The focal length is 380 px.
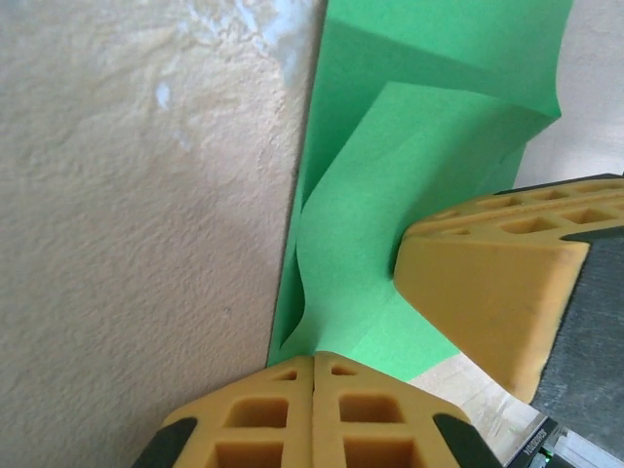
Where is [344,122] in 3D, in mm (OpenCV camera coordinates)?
(7, -21, 73)

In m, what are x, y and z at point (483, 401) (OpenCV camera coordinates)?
(0.098, 0.095, 0.211)

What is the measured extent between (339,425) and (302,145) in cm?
4.8

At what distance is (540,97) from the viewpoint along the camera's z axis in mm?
118

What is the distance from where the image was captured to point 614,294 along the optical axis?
0.230 ft

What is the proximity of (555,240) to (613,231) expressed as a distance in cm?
1.0

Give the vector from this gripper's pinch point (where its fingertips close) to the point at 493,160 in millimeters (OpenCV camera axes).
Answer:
(55, -56, 20)

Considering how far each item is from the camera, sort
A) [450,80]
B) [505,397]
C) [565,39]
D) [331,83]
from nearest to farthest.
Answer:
[331,83], [450,80], [565,39], [505,397]

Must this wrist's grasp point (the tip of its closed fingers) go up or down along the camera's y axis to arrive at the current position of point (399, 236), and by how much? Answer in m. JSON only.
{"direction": "up", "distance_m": 0.033}

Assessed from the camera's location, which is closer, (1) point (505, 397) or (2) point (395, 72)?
(2) point (395, 72)

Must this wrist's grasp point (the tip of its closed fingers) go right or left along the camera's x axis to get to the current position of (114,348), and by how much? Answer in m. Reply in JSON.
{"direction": "left", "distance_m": 0.031}

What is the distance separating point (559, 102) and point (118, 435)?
0.164 meters

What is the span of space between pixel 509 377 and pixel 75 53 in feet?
0.303

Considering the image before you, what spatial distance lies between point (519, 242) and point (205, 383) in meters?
0.068

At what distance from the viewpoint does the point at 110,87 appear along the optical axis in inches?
1.85

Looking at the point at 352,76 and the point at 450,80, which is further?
the point at 450,80

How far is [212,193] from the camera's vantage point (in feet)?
0.200

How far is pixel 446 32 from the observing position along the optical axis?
0.084 metres

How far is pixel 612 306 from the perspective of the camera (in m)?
0.071

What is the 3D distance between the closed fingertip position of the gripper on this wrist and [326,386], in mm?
22

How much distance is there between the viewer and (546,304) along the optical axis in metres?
0.072

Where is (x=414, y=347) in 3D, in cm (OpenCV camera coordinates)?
(3.5, 3.8, 12.5)

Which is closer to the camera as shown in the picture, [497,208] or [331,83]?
[331,83]

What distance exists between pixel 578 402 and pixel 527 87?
0.087 meters

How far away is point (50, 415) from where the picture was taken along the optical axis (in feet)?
0.186

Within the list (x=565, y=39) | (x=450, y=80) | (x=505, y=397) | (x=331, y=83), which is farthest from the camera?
(x=505, y=397)

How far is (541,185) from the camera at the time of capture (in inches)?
4.47
